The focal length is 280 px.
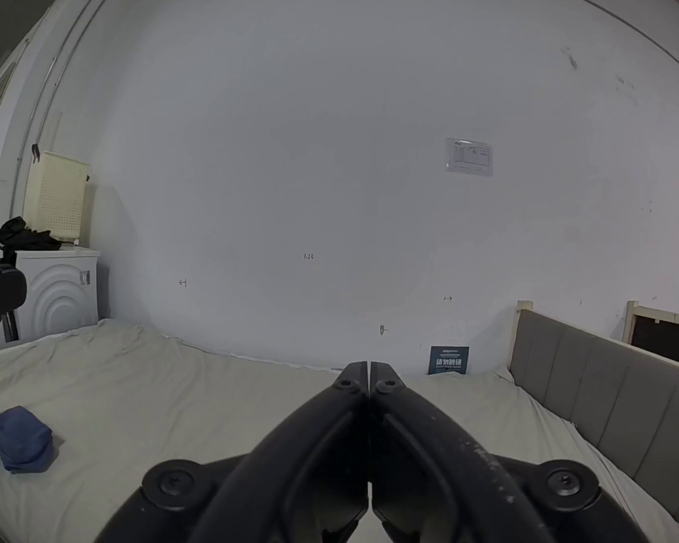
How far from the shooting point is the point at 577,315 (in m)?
1.067

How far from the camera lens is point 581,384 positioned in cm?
54.8

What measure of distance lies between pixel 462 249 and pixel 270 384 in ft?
3.071

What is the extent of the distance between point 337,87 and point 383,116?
274mm

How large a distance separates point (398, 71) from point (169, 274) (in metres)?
1.524

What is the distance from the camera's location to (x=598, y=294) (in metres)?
1.043

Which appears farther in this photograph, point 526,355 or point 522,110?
point 522,110

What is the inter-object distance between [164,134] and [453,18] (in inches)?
68.59

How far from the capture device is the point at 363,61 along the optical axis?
1.107 m

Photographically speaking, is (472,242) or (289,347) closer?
(472,242)

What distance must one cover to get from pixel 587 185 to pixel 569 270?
473mm

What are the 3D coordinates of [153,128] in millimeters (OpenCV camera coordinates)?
(-1108, -780, 1267)

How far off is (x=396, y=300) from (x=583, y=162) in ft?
4.062

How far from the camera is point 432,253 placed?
44.99 inches

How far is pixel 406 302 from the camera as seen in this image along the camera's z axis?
3.834ft

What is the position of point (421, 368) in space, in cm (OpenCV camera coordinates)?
(35.6, 43.8, 117.6)

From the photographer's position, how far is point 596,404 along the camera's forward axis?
467 mm

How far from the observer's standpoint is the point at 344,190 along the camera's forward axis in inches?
45.92

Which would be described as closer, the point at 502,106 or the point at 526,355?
the point at 526,355

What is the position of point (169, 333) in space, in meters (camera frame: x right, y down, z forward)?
(-0.901, 0.340, 1.316)

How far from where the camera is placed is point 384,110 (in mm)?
1118
